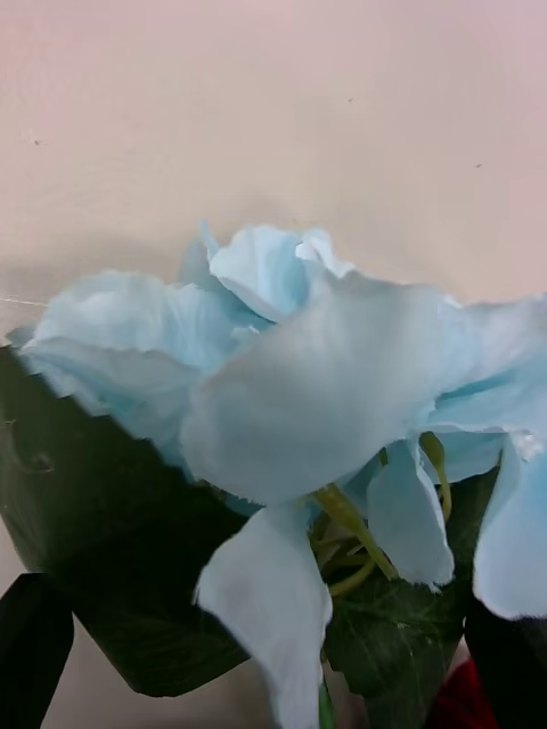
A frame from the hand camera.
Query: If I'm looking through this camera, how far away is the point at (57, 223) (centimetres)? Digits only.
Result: 12
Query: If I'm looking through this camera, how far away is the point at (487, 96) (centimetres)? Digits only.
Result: 15
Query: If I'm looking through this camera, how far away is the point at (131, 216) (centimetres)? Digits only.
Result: 12
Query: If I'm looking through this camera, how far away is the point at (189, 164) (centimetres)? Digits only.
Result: 12
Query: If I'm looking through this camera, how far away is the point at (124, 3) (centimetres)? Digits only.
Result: 12
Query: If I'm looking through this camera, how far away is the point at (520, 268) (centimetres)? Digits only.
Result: 16
